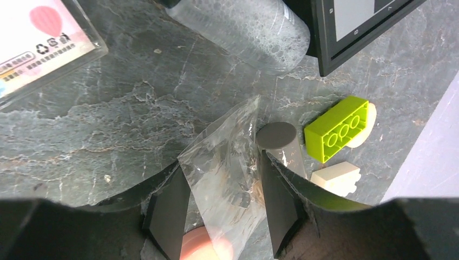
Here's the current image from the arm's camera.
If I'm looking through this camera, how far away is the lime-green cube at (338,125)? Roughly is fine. 0.21 m
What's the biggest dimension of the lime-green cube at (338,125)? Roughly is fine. 0.07 m
